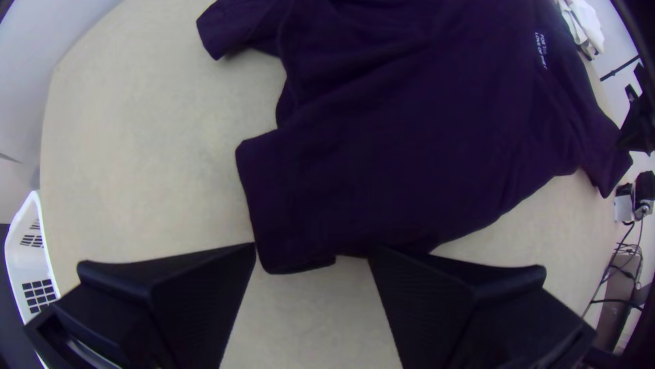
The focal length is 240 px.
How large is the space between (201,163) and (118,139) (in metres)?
0.102

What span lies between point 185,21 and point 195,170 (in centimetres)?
16.6

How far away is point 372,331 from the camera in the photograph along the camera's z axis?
14.1 centimetres

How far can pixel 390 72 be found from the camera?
0.419ft

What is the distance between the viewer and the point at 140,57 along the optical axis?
0.551ft

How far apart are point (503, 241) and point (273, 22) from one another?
24.4 cm

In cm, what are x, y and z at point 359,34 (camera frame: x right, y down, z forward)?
(3.2, -10.4, 13.1)

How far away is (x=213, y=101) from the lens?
0.159 metres

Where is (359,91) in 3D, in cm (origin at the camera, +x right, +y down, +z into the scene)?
(2.8, -5.6, 12.6)

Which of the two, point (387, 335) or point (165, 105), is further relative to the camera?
point (165, 105)

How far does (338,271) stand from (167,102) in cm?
18.7

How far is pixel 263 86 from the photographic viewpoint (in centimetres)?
15.9

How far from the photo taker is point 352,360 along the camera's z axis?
5.45 inches

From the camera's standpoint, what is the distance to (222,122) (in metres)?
0.157

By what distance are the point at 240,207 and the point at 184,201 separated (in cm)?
4.4

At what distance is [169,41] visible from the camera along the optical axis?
0.552 ft

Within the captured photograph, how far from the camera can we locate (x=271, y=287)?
0.145 metres

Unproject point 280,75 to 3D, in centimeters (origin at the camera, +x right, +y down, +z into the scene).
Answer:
(-2.2, -8.4, 16.0)

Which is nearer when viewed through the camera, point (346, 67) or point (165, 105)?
point (346, 67)

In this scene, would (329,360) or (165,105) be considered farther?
(165,105)

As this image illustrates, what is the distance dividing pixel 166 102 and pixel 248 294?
0.540 ft
